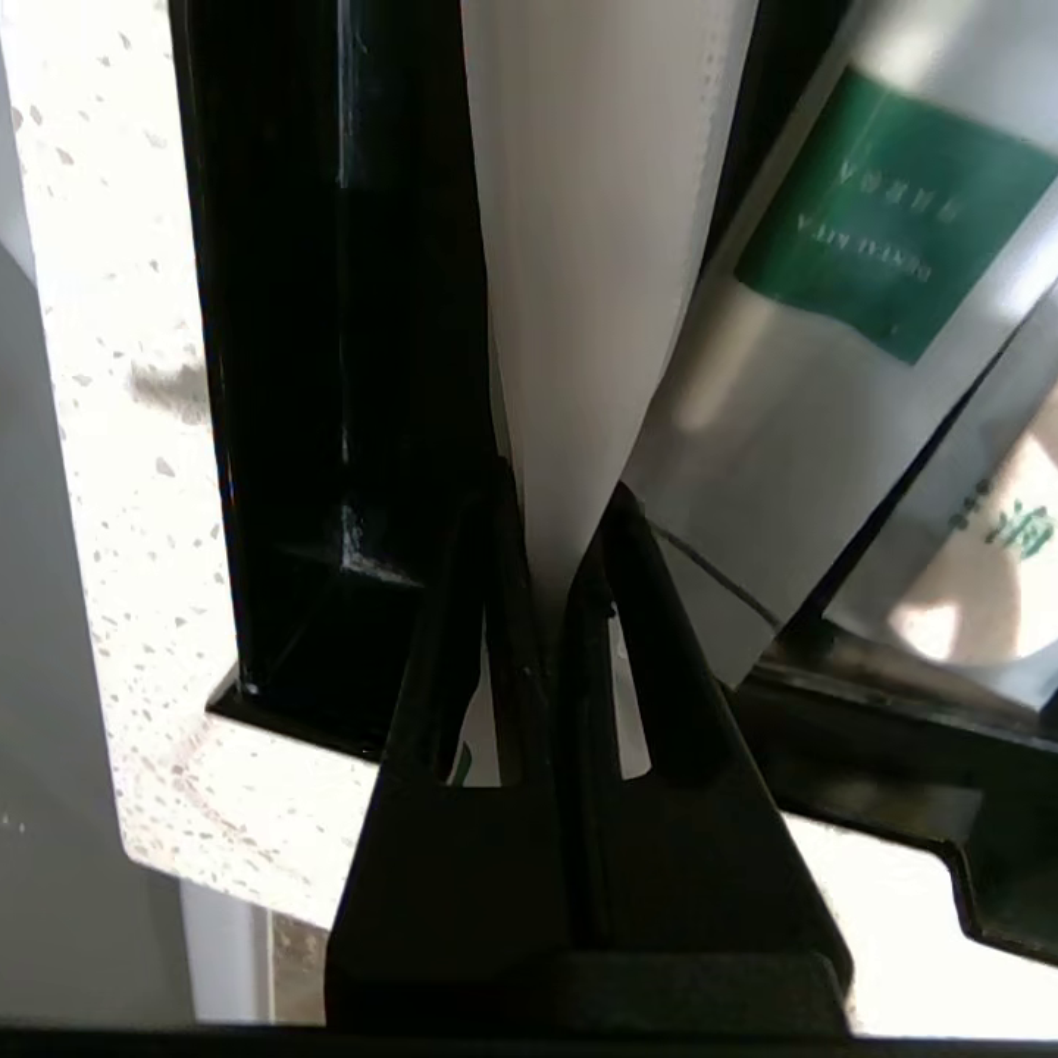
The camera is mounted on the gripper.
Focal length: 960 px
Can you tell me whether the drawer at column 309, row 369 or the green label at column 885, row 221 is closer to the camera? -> The green label is closer to the camera.
